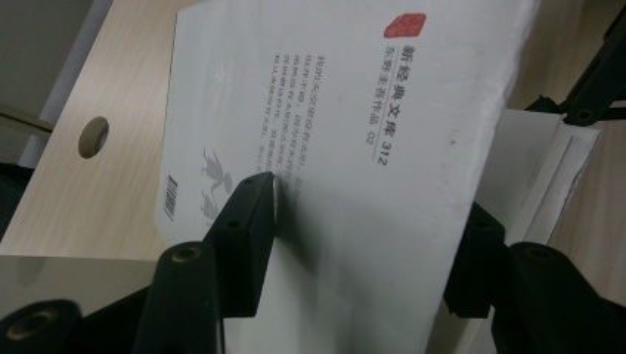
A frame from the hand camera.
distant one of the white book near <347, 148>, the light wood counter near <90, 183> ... the light wood counter
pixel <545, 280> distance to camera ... 6 centimeters
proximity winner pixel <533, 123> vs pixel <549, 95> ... pixel <533, 123>
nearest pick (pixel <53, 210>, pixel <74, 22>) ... pixel <53, 210>
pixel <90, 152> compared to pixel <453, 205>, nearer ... pixel <453, 205>
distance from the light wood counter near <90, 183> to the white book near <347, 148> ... 35 centimeters
